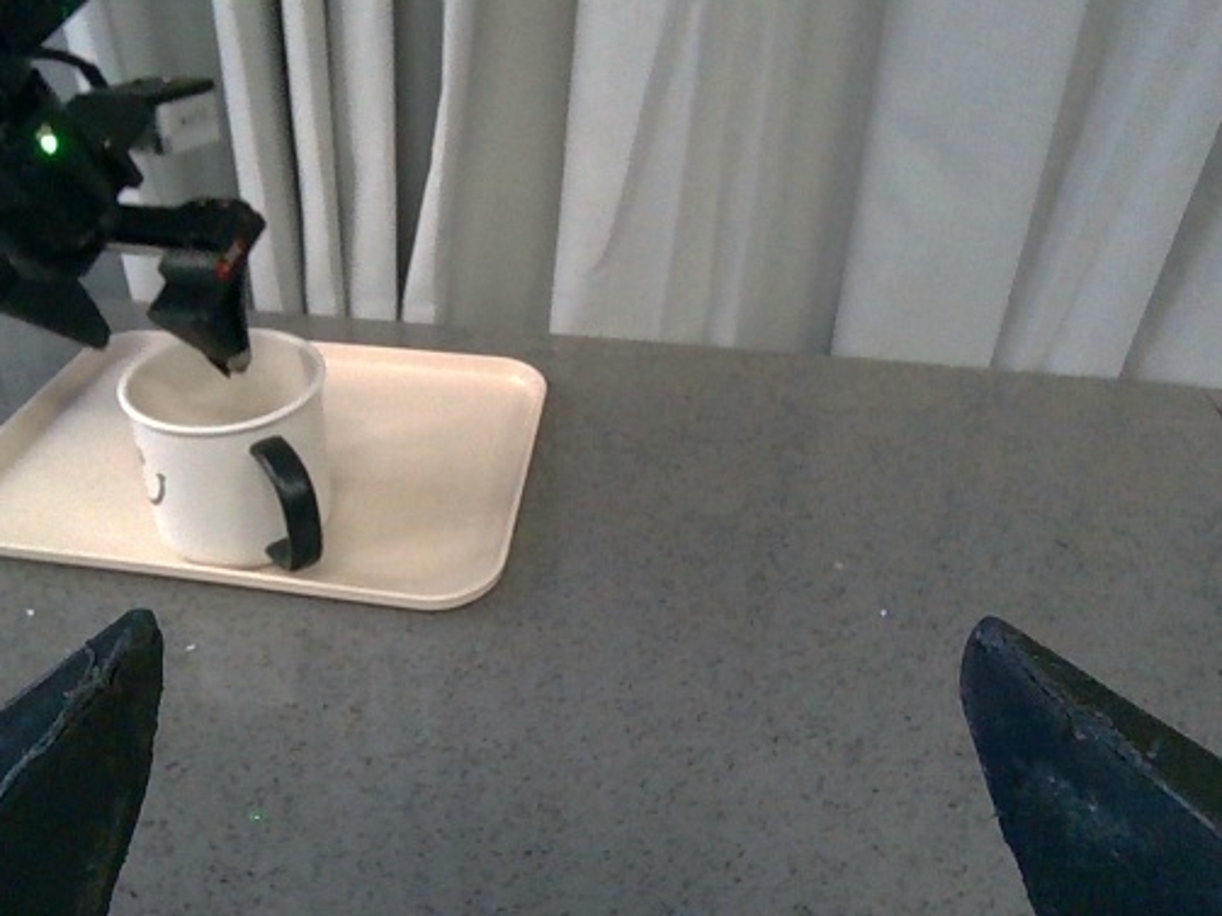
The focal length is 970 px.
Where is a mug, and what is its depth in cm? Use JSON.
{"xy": [232, 445], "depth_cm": 42.2}
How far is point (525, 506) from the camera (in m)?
0.511
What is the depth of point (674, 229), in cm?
60.5
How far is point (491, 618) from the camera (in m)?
0.441
